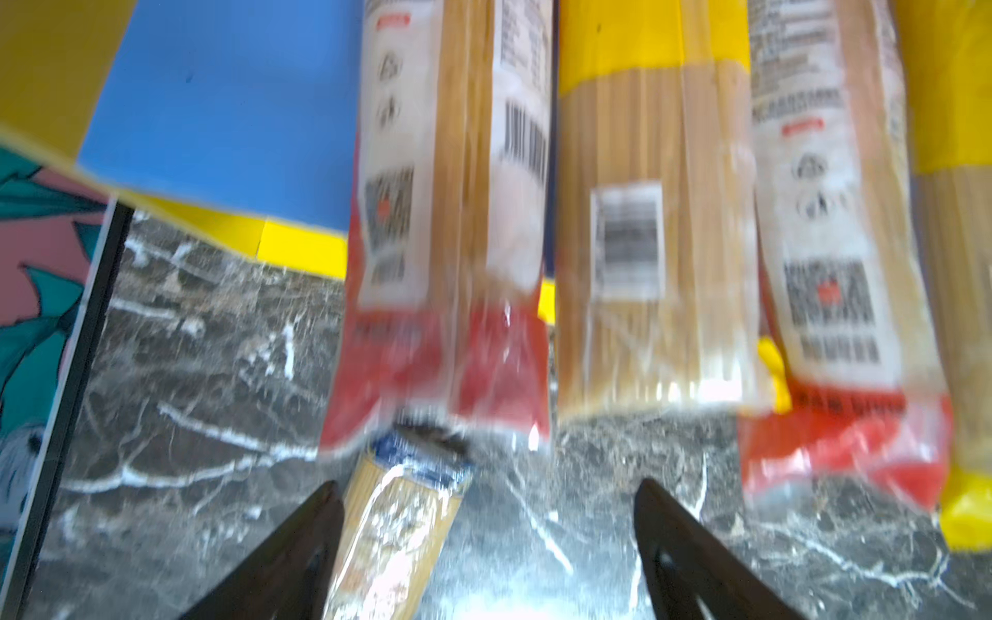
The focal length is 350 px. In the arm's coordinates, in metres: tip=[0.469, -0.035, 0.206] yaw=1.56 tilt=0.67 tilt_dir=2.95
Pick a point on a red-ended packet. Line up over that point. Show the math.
Red-ended packet: at (442, 330)
Spot straight below the gripper: (453, 416)
Offset right in the image ≈ -0.013 m
Offset up in the image ≈ 0.043 m
Image right, in the arm's axes = (cos(yaw), sin(yaw)) = (cos(1.56), sin(1.56)) = (0.011, 1.000)
Image up, in the arm's axes = (-sin(yaw), cos(yaw)) = (-1.000, 0.011)
Move = offset right · image right + offset up · image up = -0.013 · (0.011, 1.000) + 0.043 · (-1.000, 0.011) = (-0.043, -0.013) m
Target = tip + move = (0.469, -0.035) + (-0.043, -0.013) = (0.426, -0.048) m
Distance to move = √((-0.043)² + (-0.013)²) = 0.045 m
Lined up to begin with (within 0.02 m)? 0.045 ≥ 0.02, so no
